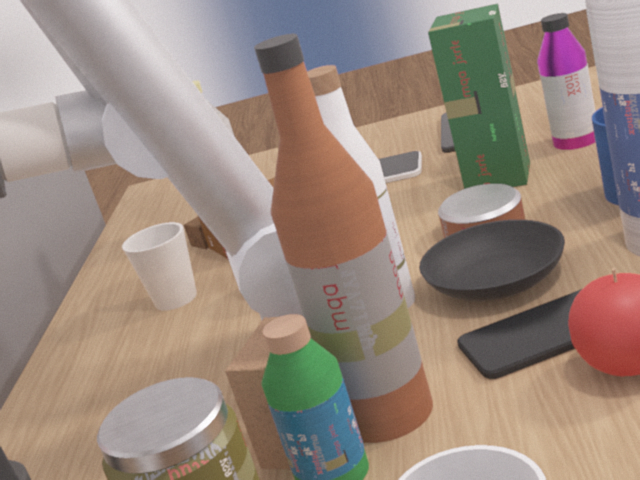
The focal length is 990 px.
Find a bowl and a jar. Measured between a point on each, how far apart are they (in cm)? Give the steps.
Bowl: at (493, 259), depth ~ 94.2 cm
Jar: at (175, 435), depth ~ 56.8 cm
Offset across the image ~ 26.6 cm
Depth offset = 94.2 - 56.8 = 37.4 cm
Straight-line distance = sqrt(offset across the image**2 + depth offset**2) = sqrt(26.6**2 + 37.4**2) = 45.9 cm
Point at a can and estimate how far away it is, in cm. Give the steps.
Location: (480, 207)
Edge pixels: (439, 216), (521, 198)
Apparent size = sqrt((521 - 439)**2 + (216 - 198)**2) = 84 px
Physical size ~ 8.3 cm
Distance = focal length * physical size / apparent size = 990 * 8.3 / 84 = 97.8 cm
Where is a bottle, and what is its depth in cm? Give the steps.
Location: (341, 256)
Edge pixels: (276, 37), (391, 439)
Apparent size = sqrt((391 - 276)**2 + (439 - 37)**2) = 418 px
Physical size ~ 30.4 cm
Distance = focal length * physical size / apparent size = 990 * 30.4 / 418 = 72.0 cm
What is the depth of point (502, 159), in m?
1.085
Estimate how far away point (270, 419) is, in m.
0.718
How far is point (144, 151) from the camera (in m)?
0.752
